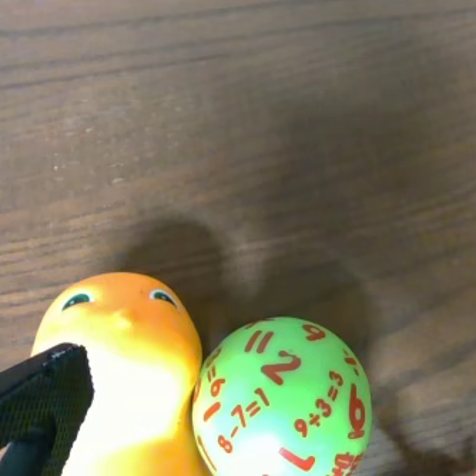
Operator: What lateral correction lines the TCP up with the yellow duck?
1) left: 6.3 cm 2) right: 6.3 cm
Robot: 1
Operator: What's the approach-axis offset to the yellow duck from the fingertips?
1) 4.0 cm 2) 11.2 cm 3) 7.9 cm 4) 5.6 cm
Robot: 4
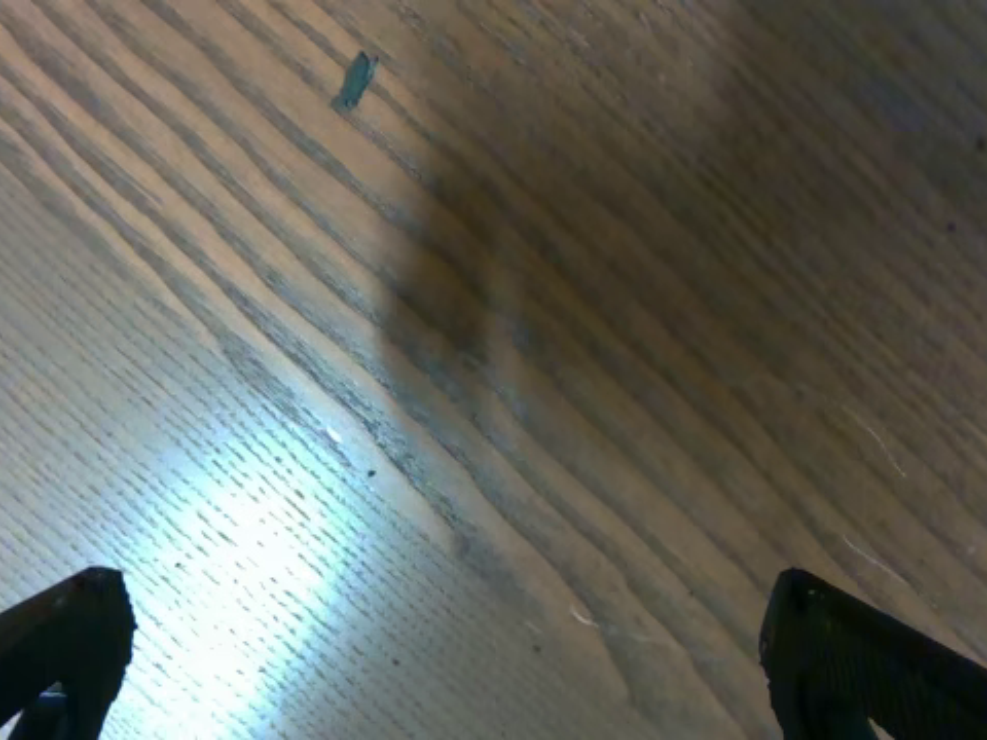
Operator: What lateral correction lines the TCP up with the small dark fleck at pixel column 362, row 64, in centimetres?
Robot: Left: 1.7 cm
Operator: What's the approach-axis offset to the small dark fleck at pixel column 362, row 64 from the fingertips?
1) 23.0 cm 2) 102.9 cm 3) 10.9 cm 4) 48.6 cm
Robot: 3
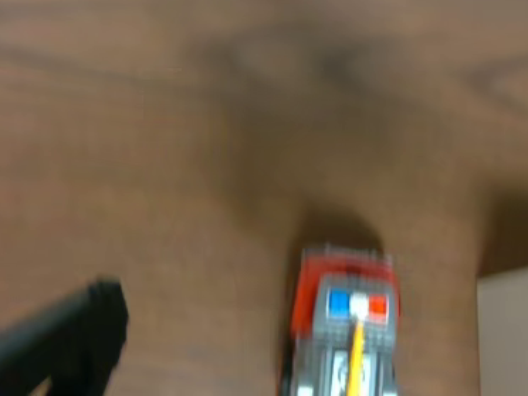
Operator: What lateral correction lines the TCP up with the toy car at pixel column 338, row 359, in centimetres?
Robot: Right: 0.6 cm
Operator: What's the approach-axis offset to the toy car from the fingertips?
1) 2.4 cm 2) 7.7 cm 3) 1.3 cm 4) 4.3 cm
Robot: 2
